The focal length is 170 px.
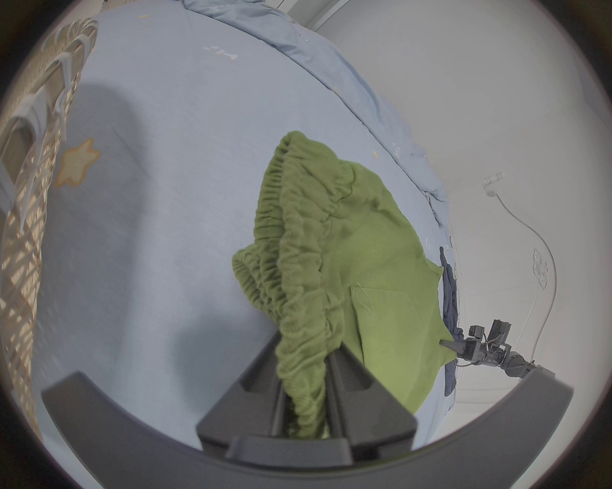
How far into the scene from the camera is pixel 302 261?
0.061m

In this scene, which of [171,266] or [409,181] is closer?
[171,266]

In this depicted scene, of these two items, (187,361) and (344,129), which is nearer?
(187,361)

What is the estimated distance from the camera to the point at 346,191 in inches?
2.57

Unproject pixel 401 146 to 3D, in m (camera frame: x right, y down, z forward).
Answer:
(0.293, -0.301, 0.416)

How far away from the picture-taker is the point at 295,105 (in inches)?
7.15

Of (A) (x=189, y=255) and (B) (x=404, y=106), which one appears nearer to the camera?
(A) (x=189, y=255)

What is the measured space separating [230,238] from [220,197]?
2.8cm

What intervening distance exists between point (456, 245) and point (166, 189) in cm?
135.8

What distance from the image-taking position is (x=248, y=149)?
12.0 centimetres

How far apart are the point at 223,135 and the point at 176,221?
0.262 ft

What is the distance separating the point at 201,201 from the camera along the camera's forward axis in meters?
0.090

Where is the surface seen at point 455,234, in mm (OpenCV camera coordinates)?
(1040, -71, 905)

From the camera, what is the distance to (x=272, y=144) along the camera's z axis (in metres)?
0.138

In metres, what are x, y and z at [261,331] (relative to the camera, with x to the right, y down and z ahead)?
(-0.028, 0.054, 0.093)

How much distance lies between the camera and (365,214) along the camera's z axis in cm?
10.3

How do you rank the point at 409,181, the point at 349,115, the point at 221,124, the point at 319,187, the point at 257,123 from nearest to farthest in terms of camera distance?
1. the point at 319,187
2. the point at 221,124
3. the point at 257,123
4. the point at 349,115
5. the point at 409,181

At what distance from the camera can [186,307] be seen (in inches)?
2.83

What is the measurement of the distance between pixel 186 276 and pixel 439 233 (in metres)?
0.905

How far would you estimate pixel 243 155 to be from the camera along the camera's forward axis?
0.116m

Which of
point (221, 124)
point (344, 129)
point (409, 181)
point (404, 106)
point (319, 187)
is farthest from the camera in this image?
point (404, 106)

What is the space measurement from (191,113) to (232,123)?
0.119 feet

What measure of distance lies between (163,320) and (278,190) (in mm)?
86
